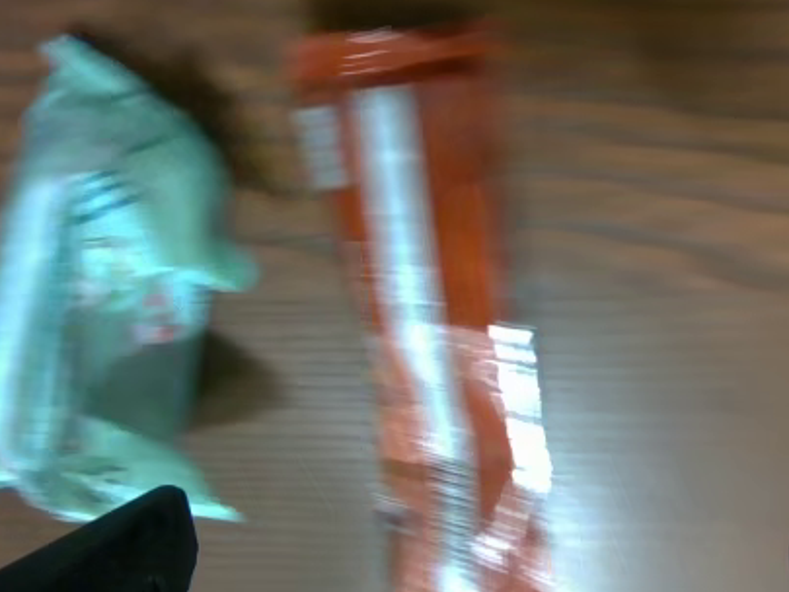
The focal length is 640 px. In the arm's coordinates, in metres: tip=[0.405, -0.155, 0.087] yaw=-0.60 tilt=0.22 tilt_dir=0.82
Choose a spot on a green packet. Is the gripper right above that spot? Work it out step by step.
Green packet: at (115, 256)
Going straight down, the gripper lands at: (477, 351)
Gap right in the image ≈ -0.078 m
Gap up in the image ≈ 0.033 m
Image right, in the arm's axes = (cos(yaw), sin(yaw)) = (cos(-0.60), sin(-0.60)) = (0.825, -0.565)
Image up, in the arm's axes = (-sin(yaw), cos(yaw)) = (0.565, 0.825)
Move = gap right × image right + gap up × image up = -0.078 × (0.825, -0.565) + 0.033 × (0.565, 0.825) = (-0.046, 0.071) m
Goal = tip + move = (0.405, -0.155) + (-0.046, 0.071) = (0.359, -0.084) m
Length of the move = √((-0.046)² + 0.071²) = 0.085 m
Lined up (within 0.02 m)? 0.085 ≥ 0.02, so no
